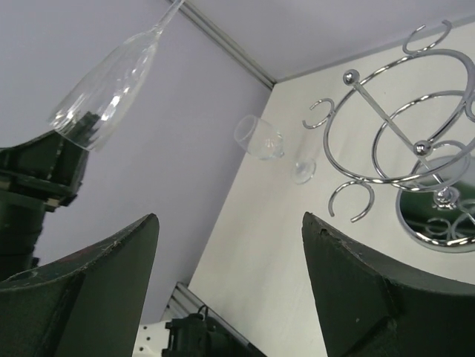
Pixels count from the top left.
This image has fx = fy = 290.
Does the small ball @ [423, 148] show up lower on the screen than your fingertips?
no
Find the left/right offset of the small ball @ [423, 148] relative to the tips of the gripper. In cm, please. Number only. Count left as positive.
-14.9
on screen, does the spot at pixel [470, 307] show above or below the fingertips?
below
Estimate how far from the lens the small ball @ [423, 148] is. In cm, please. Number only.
22.5
